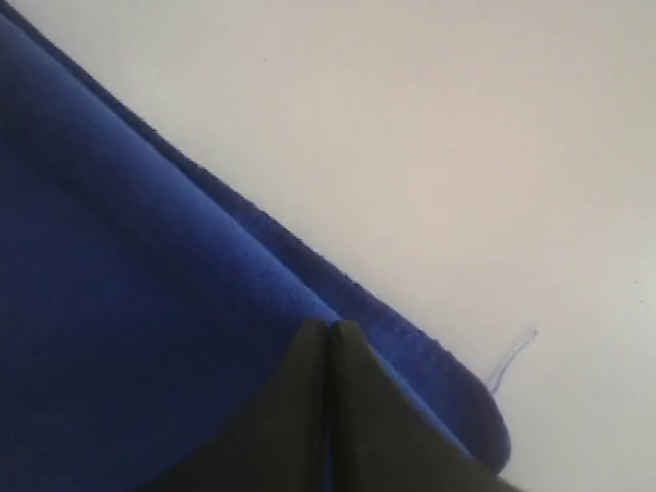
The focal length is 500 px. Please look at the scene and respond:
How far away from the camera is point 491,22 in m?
0.18

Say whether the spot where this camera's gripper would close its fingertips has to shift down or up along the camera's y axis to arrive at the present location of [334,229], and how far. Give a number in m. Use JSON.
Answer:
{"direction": "up", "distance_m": 0.030}

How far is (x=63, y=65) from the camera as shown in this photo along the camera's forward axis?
163 millimetres

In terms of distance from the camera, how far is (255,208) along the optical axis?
0.16 m

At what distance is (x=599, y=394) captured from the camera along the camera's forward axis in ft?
0.51

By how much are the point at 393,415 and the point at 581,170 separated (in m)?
0.13

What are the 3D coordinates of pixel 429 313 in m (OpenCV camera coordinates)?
(0.033, 0.028, 0.161)

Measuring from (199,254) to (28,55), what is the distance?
0.08 m

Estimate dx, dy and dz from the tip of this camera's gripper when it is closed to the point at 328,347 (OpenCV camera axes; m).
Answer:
(0.001, -0.007, -0.020)

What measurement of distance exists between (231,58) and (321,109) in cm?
3.7

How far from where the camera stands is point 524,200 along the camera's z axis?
167 millimetres

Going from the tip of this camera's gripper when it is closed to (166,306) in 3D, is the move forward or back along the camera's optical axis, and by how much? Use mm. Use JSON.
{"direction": "forward", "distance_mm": 28}

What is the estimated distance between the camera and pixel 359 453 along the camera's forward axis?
0.219 ft

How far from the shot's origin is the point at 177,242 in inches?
5.82

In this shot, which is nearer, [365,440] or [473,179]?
[365,440]

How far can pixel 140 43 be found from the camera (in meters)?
0.18

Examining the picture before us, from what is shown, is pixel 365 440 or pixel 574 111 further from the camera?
pixel 574 111

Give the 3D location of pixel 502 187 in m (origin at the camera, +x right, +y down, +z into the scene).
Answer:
(0.058, -0.012, 0.168)

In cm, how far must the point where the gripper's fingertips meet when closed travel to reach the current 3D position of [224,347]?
3.9

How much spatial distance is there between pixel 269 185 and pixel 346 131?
1.27 inches

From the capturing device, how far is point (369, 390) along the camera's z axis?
0.09 m

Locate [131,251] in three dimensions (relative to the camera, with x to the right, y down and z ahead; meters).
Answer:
(-0.058, 0.008, 0.151)

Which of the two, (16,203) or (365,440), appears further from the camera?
(16,203)

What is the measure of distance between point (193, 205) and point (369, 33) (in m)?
0.09

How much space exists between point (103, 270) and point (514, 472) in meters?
0.14
